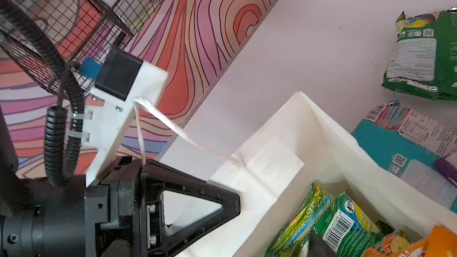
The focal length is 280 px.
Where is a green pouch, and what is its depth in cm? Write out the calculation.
Location: (444, 62)
Edge pixels: (444, 10), (444, 99)
Apparent span = 99 - 10 = 89 px
Physical span: about 13.3 cm
Depth = focal length * physical span / apparent span = 280 * 13.3 / 89 = 41.8 cm
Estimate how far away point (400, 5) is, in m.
0.512
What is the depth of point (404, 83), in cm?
40.8
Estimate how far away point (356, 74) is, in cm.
48.9
